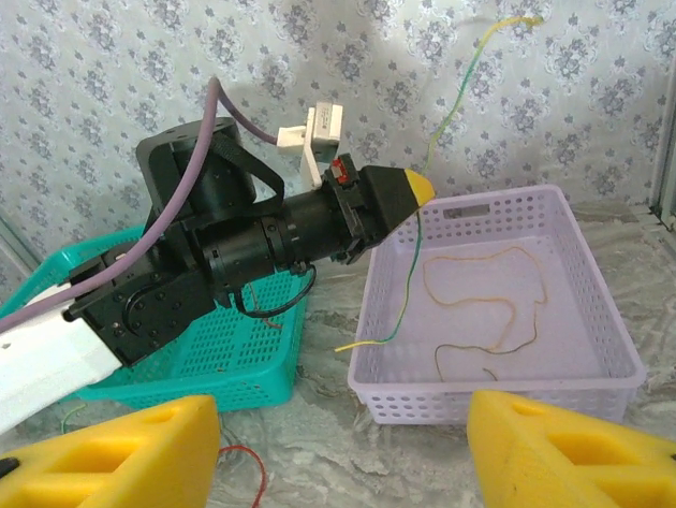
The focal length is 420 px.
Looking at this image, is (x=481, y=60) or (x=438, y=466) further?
(x=481, y=60)

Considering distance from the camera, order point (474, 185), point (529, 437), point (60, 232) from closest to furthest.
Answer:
point (529, 437) → point (474, 185) → point (60, 232)

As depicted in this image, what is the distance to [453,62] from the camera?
575 millimetres

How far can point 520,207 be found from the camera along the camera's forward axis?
0.606 metres

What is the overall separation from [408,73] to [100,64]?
1.554ft

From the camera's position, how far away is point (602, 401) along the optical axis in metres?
0.354

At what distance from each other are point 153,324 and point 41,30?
0.611 meters

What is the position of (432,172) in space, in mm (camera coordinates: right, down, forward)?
(153, -132, 675)

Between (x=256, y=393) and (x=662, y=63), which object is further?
(x=662, y=63)

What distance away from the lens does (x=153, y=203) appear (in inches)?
11.03

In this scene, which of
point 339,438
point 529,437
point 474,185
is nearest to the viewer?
point 529,437

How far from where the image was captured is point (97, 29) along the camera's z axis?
61.4 cm

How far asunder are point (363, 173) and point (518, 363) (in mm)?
291

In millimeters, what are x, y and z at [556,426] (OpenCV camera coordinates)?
(38, 30, 72)

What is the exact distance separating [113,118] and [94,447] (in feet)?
2.479

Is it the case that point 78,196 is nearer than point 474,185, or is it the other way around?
point 474,185

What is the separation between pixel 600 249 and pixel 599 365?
0.208 meters

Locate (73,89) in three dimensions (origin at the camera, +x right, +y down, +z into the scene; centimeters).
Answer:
(-43.1, -26.8, 67.6)

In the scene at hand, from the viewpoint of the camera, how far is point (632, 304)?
489 millimetres

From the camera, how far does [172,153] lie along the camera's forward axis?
26.8 cm

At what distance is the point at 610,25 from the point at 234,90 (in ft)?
1.698

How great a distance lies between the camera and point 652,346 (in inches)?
17.31

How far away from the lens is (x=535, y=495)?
64mm
